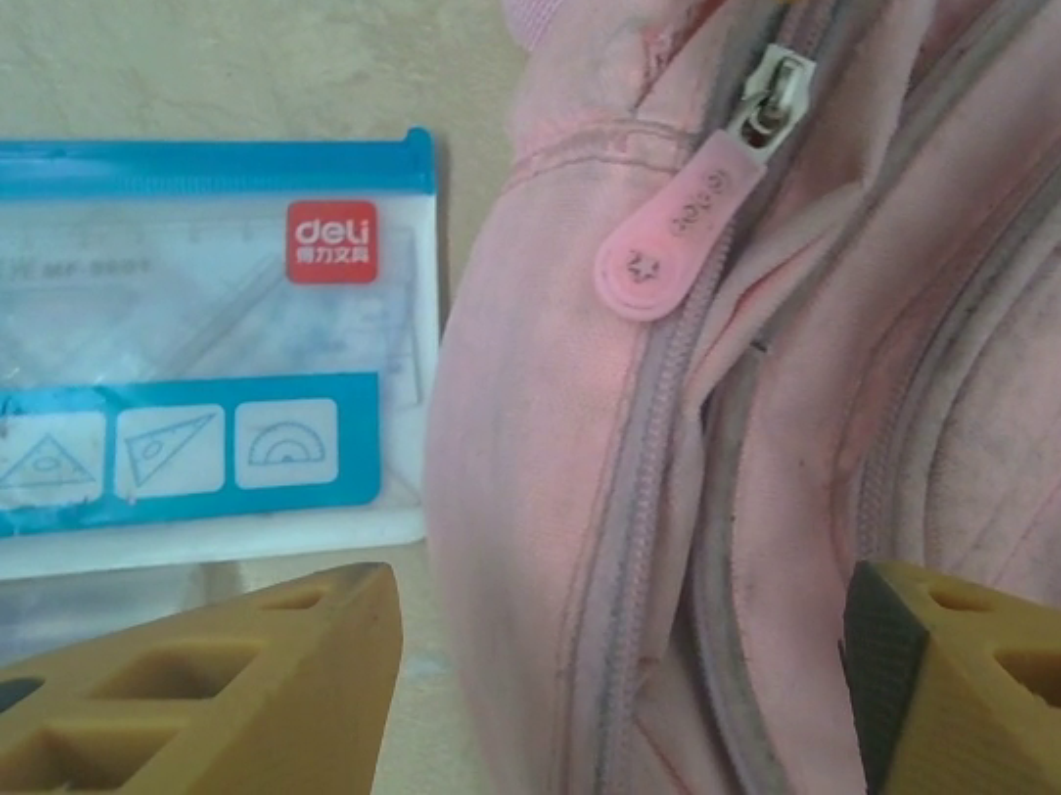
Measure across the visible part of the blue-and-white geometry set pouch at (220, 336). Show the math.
Real size ~ 8.5 cm
Opposite edges: (215, 143), (227, 560)
Size in the image = sqrt((227 - 215)**2 + (560 - 143)**2) = 417 px
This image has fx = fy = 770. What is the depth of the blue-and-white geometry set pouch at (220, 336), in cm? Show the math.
Distance from the camera = focal length * real size / size in the image = 770 * 8.5 / 417 = 15.7 cm
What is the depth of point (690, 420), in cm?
11.4
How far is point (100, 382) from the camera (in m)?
0.145
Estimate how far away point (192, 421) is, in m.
0.147
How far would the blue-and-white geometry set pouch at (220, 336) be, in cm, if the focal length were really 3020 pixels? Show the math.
Distance from the camera = focal length * real size / size in the image = 3020 * 8.5 / 417 = 61.6 cm
